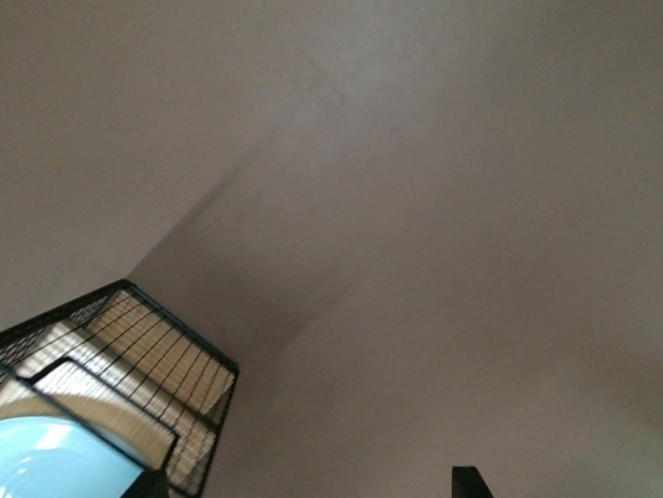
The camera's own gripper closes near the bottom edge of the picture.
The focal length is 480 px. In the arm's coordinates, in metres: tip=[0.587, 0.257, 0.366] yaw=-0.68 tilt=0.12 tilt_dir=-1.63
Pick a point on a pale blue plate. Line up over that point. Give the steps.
Pale blue plate: at (25, 481)
Spot straight below the gripper: (305, 283)
Gap right in the image ~ -0.204 m
Gap up in the image ~ -0.103 m
Image right, in the arm's axes = (cos(yaw), sin(yaw)) = (cos(-0.68), sin(-0.68)) = (0.778, -0.629)
Image up, in the arm's axes = (-sin(yaw), cos(yaw)) = (0.629, 0.778)
Move = gap right * image right + gap up * image up = -0.204 * (0.778, -0.629) + (-0.103) * (0.629, 0.778) = (-0.223, 0.048) m
New position = tip + move = (0.587, 0.257) + (-0.223, 0.048) = (0.364, 0.305) m
Distance to move = sqrt((-0.223)**2 + 0.048**2) = 0.228 m
Lined up to begin with (within 0.02 m)? 0.228 >= 0.02, so no
